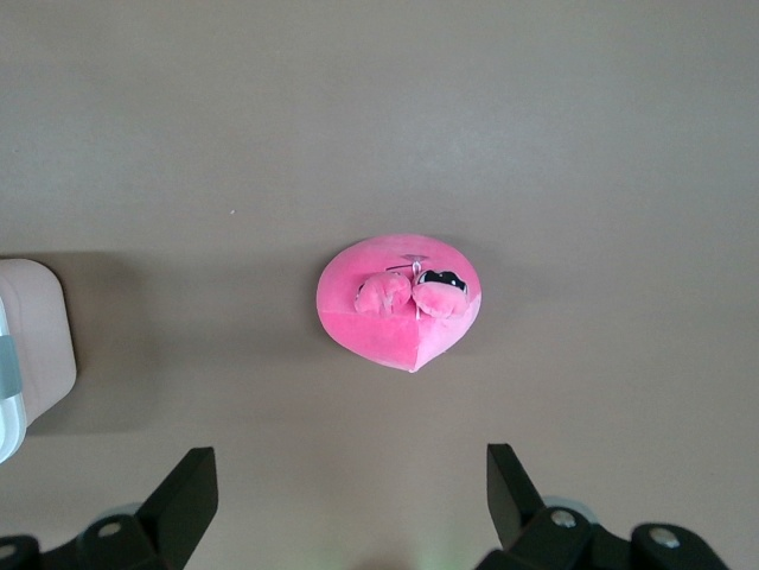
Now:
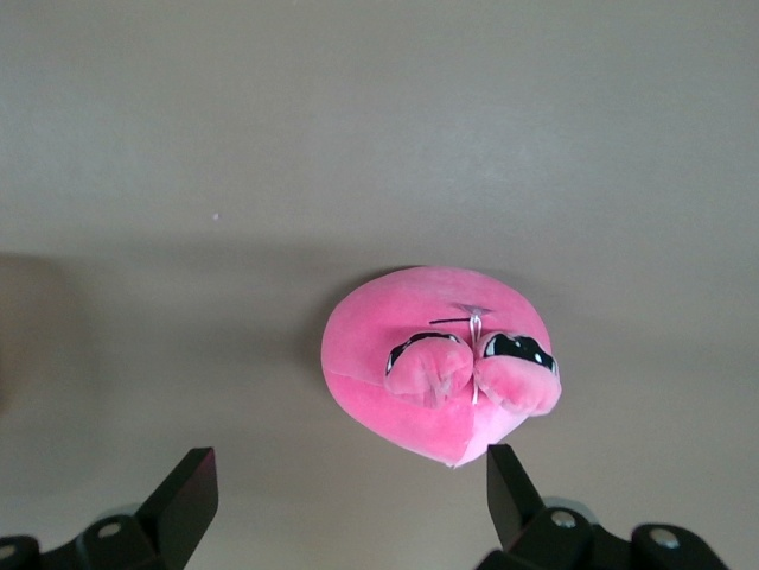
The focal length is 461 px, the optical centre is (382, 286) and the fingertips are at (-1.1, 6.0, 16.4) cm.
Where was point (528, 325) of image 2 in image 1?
[457, 268]
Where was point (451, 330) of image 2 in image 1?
[398, 271]
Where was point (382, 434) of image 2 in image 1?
[362, 352]
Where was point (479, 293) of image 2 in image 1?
[421, 249]
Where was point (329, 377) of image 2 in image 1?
[322, 316]
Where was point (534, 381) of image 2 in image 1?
[448, 295]
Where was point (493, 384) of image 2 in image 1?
[423, 299]
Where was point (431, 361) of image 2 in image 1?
[380, 286]
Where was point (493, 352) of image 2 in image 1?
[424, 280]
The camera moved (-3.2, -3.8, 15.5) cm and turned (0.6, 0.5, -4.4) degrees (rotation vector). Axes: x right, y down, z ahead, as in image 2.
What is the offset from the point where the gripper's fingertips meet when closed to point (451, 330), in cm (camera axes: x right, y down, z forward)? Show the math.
Same point in image 1: (398, 271)
Lens distortion: small
Corrected for the turn = (398, 271) rotated by (-0.6, -0.5, 4.4) degrees = (395, 277)
Disparity in x = 395 - 451 = -56 px
Pixels from centre = 395 - 382 = 13 px
Depth = (focal length * move right - pixels from centre * move ahead) / disparity = (461 * (-3.2) - 13 * 15.5) / (-56) = (-1475.2 - 201.5) / (-56) = -1676.7 / (-56) = 29.9 cm
Right of the camera = (x - centre x) * depth / focal length = (451 - 382) * 29.9 / 461 = 4.5 cm
Down from the camera = (y - centre y) * depth / focal length = (330 - 286) * 29.9 / 461 = 2.9 cm
Offset = (right, down, depth) - fingertips = (4.5, 2.9, 29.9) - (-1.1, 6.0, 16.4) = (5.6, -3.1, 13.5) cm
Would closing now pinch that exact spot? no
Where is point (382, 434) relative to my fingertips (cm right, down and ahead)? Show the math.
Same point in image 1: (362, 352)
Lens distortion: small
Corrected for the turn = (362, 352) rotated by (-0.6, -0.5, 4.4) degrees = (353, 355)
Disparity in y = 355 - 434 = -79 px
Pixels from centre = 355 - 286 = 69 px
Depth = (focal length * move down - pixels from centre * move ahead) / disparity = (461 * (-3.8) - 69 * 15.5) / (-79) = (-1751.8 - 1069.5) / (-79) = -2821.3 / (-79) = 35.7 cm
Right of the camera = (x - centre x) * depth / focal length = (382 - 382) * 35.7 / 461 = 0.0 cm
Down from the camera = (y - centre y) * depth / focal length = (434 - 286) * 35.7 / 461 = 11.5 cm
Offset = (right, down, depth) - fingertips = (0.0, 11.5, 35.7) - (-1.1, 6.0, 16.4) = (1.1, 5.5, 19.3) cm
Would closing now pinch that exact spot? no
